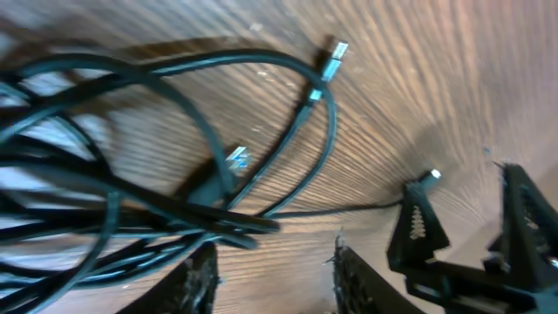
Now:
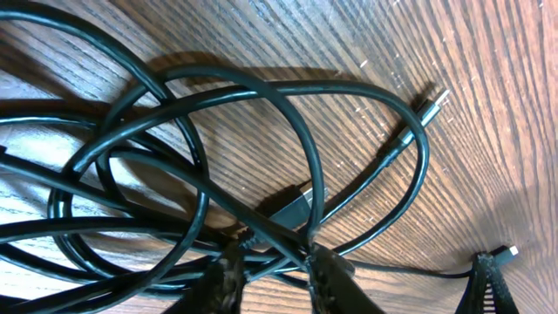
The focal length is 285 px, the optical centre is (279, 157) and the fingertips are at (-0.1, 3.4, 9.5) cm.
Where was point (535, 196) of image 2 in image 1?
[448, 125]
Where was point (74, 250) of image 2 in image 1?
out of view
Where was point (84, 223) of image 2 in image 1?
out of view
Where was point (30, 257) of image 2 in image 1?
out of view
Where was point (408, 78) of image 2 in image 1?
[305, 35]
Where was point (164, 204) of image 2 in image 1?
[79, 199]
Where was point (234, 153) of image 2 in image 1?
[142, 138]
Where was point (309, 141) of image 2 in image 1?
[204, 124]
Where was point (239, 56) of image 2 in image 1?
[111, 37]
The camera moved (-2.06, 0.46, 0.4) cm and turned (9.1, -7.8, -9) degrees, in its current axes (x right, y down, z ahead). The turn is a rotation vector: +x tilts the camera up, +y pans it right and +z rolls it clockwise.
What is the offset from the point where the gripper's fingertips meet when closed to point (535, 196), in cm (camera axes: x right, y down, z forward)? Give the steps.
In image 1: (448, 125)
Lens distortion: small
With the camera's turn undone = (448, 125) rotated by (-9.1, 7.8, 9) degrees = (505, 202)
Parallax in x = 505 - 535 = -30 px
Pixels from centre = 505 - 279 = 226 px
Depth = (focal length · move right - pixels from centre · move ahead) / parallax = (285 · (-2.06) - 226 · 0.4) / (-30) = (-587.1 - 90.4) / (-30) = -677.5 / (-30) = 22.6 cm
Right of the camera ≈ 20.6 cm
Down from the camera ≈ 3.2 cm
Offset = (right, down, depth) - fingertips = (20.6, 3.2, 22.6) - (-0.1, 3.4, 9.5) = (20.7, -0.2, 13.1) cm
If I closed now, would that point be between the fingertips? no
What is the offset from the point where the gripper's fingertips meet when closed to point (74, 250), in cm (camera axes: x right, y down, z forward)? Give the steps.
In image 1: out of view, so can't triangulate
Estimated depth ≈ 10.8 cm
Right of the camera ≈ -7.9 cm
Down from the camera ≈ 3.6 cm
Offset = (right, down, depth) - fingertips = (-7.9, 3.6, 10.8) - (-0.1, 3.4, 9.5) = (-7.8, 0.2, 1.3) cm
If I closed now, would that point be between the fingertips? no
